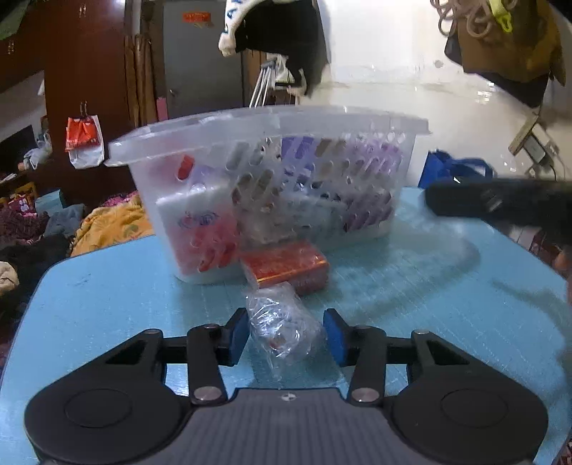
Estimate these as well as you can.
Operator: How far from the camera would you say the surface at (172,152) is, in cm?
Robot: 14.0
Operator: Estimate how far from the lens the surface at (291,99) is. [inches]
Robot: 54.9
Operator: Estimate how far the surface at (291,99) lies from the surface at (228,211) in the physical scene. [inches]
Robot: 58.8
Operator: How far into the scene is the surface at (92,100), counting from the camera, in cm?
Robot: 145.9
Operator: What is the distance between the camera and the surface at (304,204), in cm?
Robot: 21.5
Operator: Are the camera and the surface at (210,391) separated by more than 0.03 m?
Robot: Yep.
